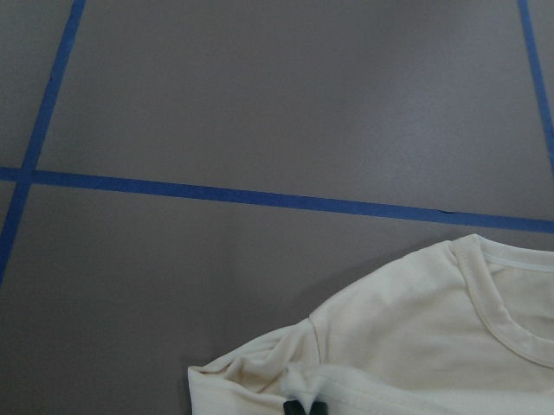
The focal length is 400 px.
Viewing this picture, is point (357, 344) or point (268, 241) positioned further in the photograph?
point (268, 241)

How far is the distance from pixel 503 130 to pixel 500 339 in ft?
0.552

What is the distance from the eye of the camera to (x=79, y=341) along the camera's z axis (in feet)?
0.822

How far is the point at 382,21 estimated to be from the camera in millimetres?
357

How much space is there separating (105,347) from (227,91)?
8.03 inches

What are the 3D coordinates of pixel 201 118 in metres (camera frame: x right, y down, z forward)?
(-0.058, -0.070, 0.309)

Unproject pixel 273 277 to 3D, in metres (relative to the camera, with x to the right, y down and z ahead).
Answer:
(-0.002, 0.046, 0.274)

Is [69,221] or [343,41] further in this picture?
[343,41]

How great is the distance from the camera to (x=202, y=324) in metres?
0.260

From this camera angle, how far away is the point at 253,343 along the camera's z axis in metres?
0.251

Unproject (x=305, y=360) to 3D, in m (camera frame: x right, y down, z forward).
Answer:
(0.017, 0.090, 0.241)

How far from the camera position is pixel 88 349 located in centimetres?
24.9

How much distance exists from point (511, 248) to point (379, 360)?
5.06 inches

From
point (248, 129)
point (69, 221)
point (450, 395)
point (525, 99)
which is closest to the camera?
point (450, 395)

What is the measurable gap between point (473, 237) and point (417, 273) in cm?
5.2

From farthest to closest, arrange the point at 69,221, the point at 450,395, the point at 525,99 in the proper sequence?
the point at 525,99
the point at 69,221
the point at 450,395

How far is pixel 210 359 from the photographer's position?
0.831 ft

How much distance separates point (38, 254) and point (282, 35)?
0.253 m

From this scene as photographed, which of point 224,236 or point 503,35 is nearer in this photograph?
point 224,236

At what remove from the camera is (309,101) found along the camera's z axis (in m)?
0.323

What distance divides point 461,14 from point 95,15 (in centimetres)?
32.2

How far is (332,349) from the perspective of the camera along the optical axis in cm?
24.6

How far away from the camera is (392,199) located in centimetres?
30.1
